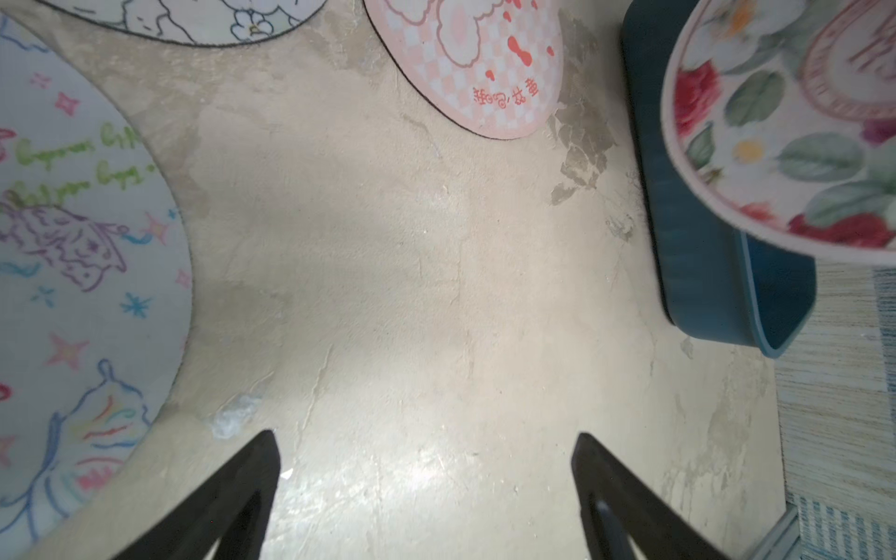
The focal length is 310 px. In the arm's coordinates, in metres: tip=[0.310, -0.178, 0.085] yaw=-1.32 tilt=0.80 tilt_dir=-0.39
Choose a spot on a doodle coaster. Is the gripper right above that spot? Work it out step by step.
Doodle coaster: at (73, 267)
Spot straight below the gripper: (362, 401)
Error right in the picture ≈ -0.102 m
Error up in the picture ≈ 0.053 m
Picture right, in the arm's axes = (cos(yaw), sin(yaw)) = (cos(-1.32), sin(-1.32)) = (0.248, -0.969)
Picture up, in the arm's axes = (-sin(yaw), cos(yaw)) = (0.969, 0.248)
Move = error right · picture right + error up · picture up = -0.102 · (0.248, -0.969) + 0.053 · (0.969, 0.248) = (0.026, 0.112) m
New position = tip + move = (0.310, -0.178) + (0.026, 0.112) = (0.336, -0.066) m
Distance to move = √(0.026² + 0.112²) = 0.115 m
Lined up (within 0.02 m)? 0.115 ≥ 0.02, so no
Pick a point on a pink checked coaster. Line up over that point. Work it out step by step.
Pink checked coaster: at (465, 64)
Spot straight below the gripper: (362, 401)
Error right in the picture ≈ 0.057 m
Error up in the picture ≈ 0.188 m
Picture right, in the arm's axes = (cos(yaw), sin(yaw)) = (cos(-1.32), sin(-1.32)) = (0.248, -0.969)
Picture up, in the arm's axes = (-sin(yaw), cos(yaw)) = (0.969, 0.248)
Move = error right · picture right + error up · picture up = 0.057 · (0.248, -0.969) + 0.188 · (0.969, 0.248) = (0.196, -0.009) m
New position = tip + move = (0.310, -0.178) + (0.196, -0.009) = (0.506, -0.187) m
Distance to move = √(0.196² + (-0.009)²) = 0.196 m
Lined up before moving (within 0.02 m)? 0.196 ≥ 0.02, so no
